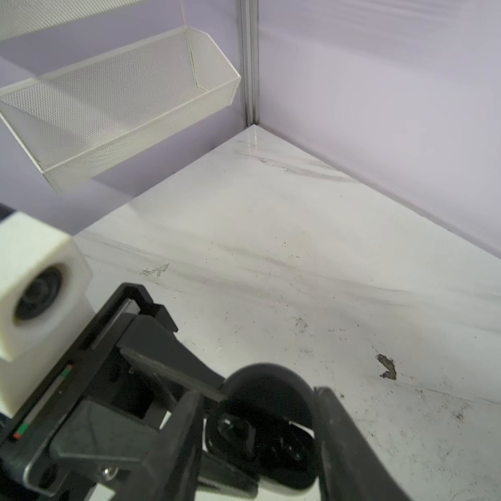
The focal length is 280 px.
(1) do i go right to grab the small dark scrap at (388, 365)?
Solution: yes
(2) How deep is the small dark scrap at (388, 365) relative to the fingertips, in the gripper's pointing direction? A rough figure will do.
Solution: Looks like 0.21 meters.
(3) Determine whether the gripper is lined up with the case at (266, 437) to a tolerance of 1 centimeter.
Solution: no
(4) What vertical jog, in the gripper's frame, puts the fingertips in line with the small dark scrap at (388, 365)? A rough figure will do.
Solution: It's 0.21 meters down in the gripper's frame.
